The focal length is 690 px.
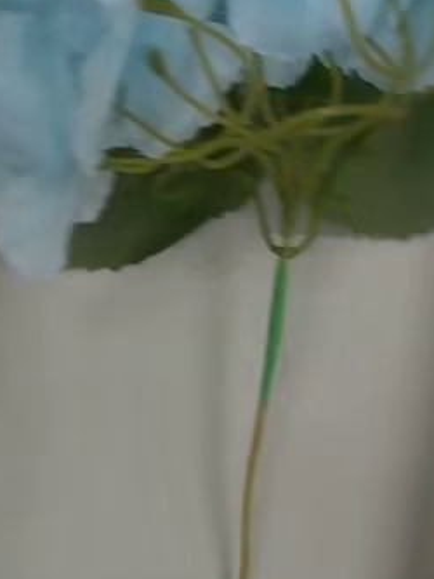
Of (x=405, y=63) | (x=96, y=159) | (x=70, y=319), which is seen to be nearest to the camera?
(x=96, y=159)

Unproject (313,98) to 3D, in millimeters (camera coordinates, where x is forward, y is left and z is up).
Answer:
(212, -29, 57)

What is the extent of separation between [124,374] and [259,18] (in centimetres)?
11.6

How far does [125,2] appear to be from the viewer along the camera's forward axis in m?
0.133

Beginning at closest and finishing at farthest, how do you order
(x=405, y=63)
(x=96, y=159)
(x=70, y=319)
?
(x=96, y=159)
(x=405, y=63)
(x=70, y=319)

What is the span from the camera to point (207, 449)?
22.6 cm

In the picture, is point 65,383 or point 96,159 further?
point 65,383

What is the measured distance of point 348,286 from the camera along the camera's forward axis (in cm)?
23.0

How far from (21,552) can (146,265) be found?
0.337ft

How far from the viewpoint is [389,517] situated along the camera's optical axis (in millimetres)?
243

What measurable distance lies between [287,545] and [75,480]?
3.09 inches

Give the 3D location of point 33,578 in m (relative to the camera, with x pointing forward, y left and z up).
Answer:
(0.218, 0.061, -0.096)

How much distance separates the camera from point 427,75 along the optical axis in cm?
17.8

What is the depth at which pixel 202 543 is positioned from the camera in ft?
0.752

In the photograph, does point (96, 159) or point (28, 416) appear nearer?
point (96, 159)

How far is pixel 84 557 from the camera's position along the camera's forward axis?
0.221 metres

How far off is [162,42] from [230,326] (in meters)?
0.100

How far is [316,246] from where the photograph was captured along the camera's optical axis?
0.226 metres

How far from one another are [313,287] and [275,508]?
78mm

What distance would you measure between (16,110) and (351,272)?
0.416 feet

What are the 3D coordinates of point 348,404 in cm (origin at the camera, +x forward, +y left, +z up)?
(23.4, -4.5, -4.0)

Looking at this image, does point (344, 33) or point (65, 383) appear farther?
point (65, 383)

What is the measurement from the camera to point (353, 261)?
0.751 feet
